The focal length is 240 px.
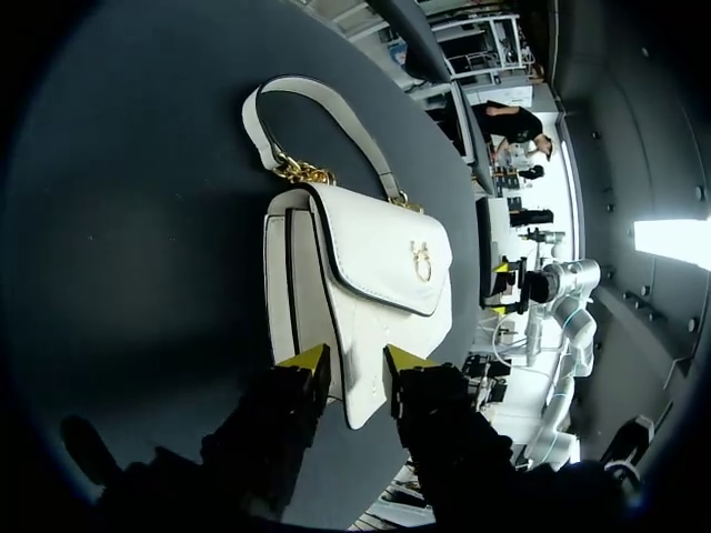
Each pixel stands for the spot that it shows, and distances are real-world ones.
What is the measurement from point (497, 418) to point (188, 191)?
256.07 inches

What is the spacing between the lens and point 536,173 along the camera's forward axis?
3593 mm

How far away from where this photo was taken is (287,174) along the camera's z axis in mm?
140

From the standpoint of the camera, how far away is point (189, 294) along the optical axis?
9.9 centimetres

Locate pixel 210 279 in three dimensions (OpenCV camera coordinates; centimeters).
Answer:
(-7.7, 0.8, 10.9)

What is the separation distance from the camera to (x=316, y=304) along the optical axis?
0.119 metres

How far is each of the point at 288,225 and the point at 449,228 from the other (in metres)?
0.431

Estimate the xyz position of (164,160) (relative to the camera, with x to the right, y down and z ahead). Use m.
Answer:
(-0.098, -0.053, 0.082)

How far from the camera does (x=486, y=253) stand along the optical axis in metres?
1.506

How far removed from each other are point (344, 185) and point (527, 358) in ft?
7.331

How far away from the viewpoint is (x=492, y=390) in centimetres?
380.4

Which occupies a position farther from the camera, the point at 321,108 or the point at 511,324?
the point at 511,324

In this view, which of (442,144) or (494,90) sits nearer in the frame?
(442,144)

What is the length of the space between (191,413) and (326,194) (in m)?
0.145

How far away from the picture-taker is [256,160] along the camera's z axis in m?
0.129

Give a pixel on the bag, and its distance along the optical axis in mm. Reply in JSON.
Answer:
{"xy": [367, 290], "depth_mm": 117}

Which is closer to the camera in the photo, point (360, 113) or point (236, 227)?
point (236, 227)

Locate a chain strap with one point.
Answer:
(333,104)

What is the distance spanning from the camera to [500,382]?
3.689 m
